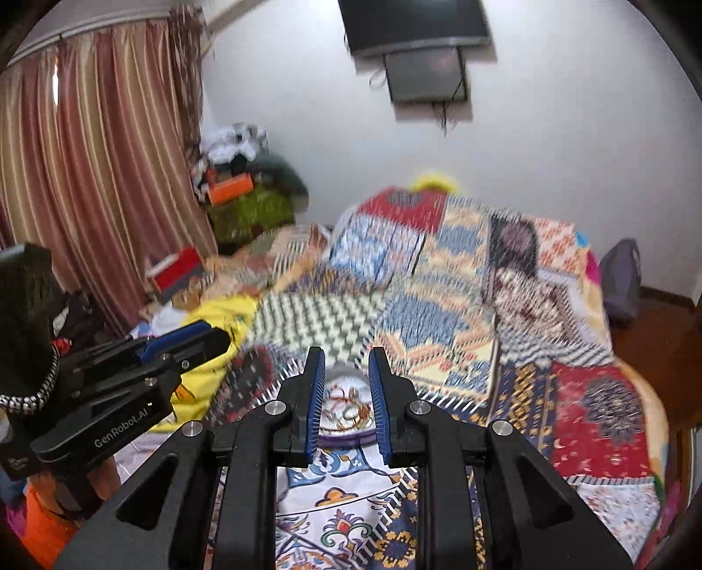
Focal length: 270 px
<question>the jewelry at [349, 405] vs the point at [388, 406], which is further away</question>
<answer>the jewelry at [349, 405]</answer>
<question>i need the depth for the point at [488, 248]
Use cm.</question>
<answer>61cm</answer>
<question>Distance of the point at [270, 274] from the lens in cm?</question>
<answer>103cm</answer>
